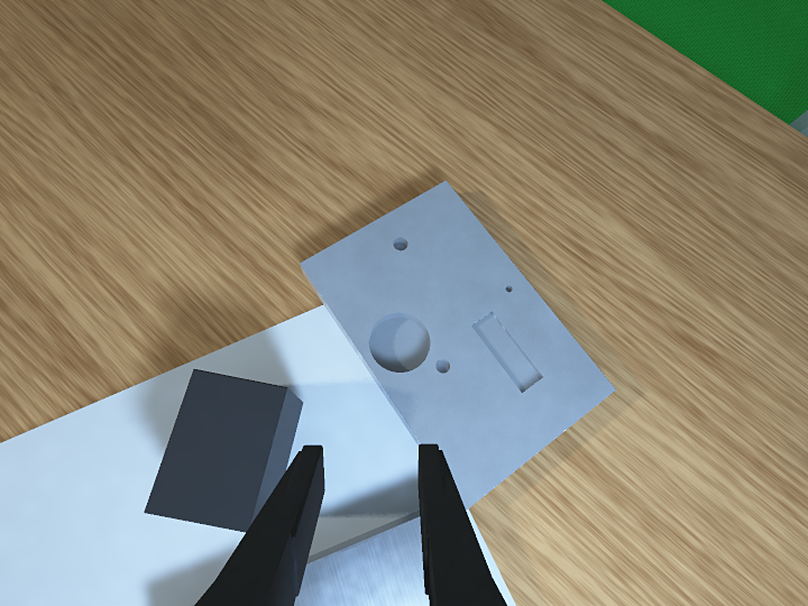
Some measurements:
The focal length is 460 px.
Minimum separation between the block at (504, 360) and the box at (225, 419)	5.4 cm
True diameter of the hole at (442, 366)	1.1 cm
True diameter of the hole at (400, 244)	1.2 cm
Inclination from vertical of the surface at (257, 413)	90°
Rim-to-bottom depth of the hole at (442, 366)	0.5 cm
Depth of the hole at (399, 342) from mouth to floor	1.3 cm
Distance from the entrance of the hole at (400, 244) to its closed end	0.7 cm
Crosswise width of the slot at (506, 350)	2.1 cm
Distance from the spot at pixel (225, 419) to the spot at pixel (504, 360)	20.2 cm
